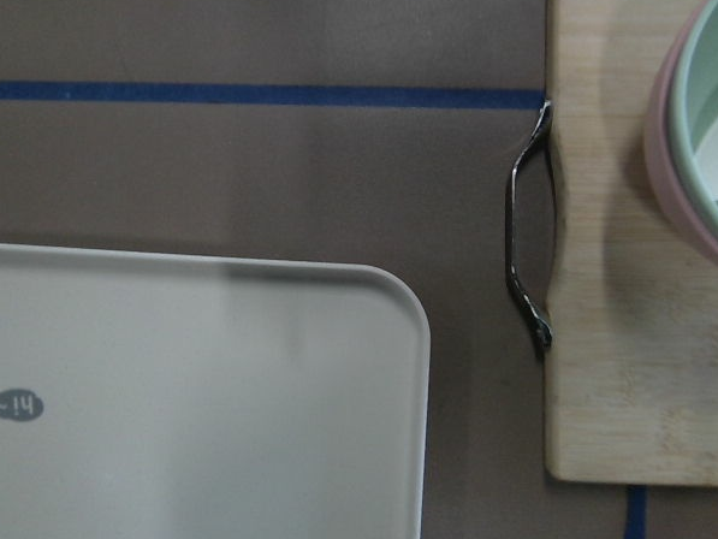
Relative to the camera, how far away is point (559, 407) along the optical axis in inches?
9.86

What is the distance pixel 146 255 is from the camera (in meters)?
0.273

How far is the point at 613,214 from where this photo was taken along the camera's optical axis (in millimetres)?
251

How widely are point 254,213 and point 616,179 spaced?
0.170 metres

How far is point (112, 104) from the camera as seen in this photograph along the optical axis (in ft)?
0.920

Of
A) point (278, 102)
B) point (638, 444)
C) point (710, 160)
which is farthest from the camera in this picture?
point (278, 102)

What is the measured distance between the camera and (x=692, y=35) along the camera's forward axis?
186 millimetres

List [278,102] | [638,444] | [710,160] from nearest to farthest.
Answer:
[710,160]
[638,444]
[278,102]

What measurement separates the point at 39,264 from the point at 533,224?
0.800ft

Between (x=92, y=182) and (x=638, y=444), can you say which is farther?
(x=92, y=182)

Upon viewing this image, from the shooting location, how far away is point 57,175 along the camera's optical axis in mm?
282

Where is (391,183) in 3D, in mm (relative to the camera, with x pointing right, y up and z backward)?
(16, 42, -269)

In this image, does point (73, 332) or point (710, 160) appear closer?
point (710, 160)

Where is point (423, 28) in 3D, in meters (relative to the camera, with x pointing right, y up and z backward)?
(0.032, 0.118, -0.271)

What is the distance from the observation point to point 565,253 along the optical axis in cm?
25.3

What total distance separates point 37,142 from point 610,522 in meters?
0.334

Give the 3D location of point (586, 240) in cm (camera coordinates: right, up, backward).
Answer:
(10.4, 1.3, -25.2)

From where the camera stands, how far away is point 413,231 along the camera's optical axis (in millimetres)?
267

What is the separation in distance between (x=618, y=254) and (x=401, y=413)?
0.407 ft

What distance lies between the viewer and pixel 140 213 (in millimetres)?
277

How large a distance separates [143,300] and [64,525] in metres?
0.116

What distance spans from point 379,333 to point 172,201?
121 millimetres

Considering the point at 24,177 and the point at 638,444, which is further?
the point at 24,177
